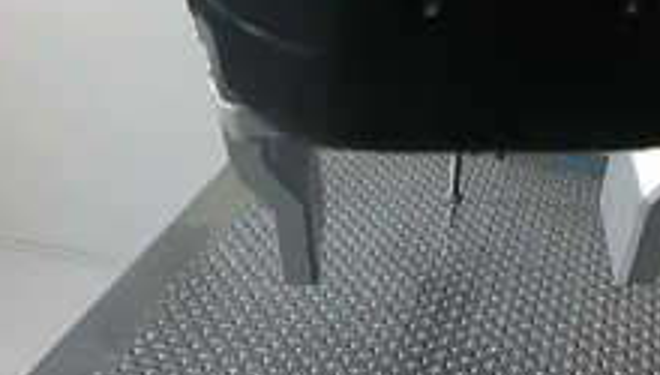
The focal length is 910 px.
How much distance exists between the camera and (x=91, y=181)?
1.92 m

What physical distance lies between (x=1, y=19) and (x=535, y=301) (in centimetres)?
135.1

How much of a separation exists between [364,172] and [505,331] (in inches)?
11.92

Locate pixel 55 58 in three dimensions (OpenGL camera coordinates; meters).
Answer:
(-0.519, 0.244, -1.797)

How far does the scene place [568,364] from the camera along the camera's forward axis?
713 mm

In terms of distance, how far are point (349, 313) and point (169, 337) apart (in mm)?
149

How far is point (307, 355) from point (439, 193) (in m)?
0.30

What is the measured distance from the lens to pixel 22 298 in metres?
1.95

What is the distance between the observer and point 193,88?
1.72 m

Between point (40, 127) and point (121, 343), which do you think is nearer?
point (121, 343)

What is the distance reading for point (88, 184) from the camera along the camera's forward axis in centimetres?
192.8

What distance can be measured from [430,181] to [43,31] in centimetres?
106.0

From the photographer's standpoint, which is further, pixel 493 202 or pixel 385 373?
pixel 493 202

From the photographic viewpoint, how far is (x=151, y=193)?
1.88 meters

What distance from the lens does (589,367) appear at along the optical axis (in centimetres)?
71.0

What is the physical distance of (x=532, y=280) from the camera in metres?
0.82

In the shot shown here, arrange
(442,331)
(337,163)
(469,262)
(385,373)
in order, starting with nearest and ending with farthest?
(385,373) < (442,331) < (469,262) < (337,163)

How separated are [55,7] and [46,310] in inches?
24.14

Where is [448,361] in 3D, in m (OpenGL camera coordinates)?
(0.094, -0.139, -0.715)

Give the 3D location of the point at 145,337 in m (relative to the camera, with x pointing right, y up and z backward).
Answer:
(-0.148, -0.121, -0.743)

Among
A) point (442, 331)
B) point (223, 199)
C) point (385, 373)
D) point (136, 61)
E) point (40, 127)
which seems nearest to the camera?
point (385, 373)

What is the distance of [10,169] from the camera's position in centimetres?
197.8
